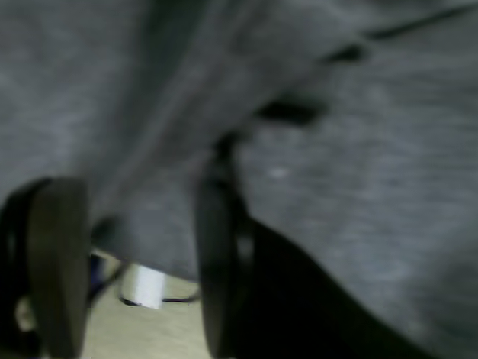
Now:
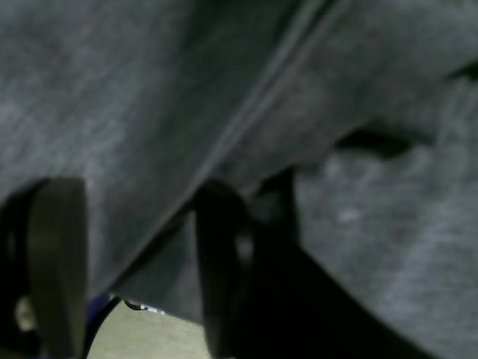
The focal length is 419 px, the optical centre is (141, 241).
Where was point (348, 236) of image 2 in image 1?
[279, 190]
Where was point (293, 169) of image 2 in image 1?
[233, 135]
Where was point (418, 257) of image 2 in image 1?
[335, 209]
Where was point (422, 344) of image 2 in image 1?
[345, 287]
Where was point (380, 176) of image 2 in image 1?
[299, 140]
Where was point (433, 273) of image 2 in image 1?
[348, 223]
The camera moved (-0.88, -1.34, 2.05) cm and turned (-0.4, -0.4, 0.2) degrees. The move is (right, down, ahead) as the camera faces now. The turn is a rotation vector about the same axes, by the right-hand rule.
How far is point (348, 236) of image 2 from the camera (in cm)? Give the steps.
Match in image 1: (279, 190)
Lens distortion: small
Without the rotation = (279, 190) rotated by (0.4, 0.4, -0.2) degrees = (282, 186)
Parallax in x = 282 - 348 = -66 px
Pixels from centre = 282 - 141 = 141 px
Depth = (focal length · move right - pixels from centre · move ahead) / parallax = (419 · (-0.88) - 141 · 2.05) / (-66) = (-368.72 - 289.05) / (-66) = -657.77 / (-66) = 10.0 cm
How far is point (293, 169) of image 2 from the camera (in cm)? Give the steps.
Match in image 1: (233, 135)
Lens distortion: small
Without the rotation = (233, 135) rotated by (0.4, 0.4, -0.2) degrees = (236, 131)
Parallax in x = 236 - 293 = -57 px
Pixels from centre = 236 - 141 = 95 px
Depth = (focal length · move right - pixels from centre · move ahead) / parallax = (419 · (-0.88) - 95 · 2.05) / (-57) = (-368.72 - 194.75) / (-57) = -563.47 / (-57) = 9.9 cm
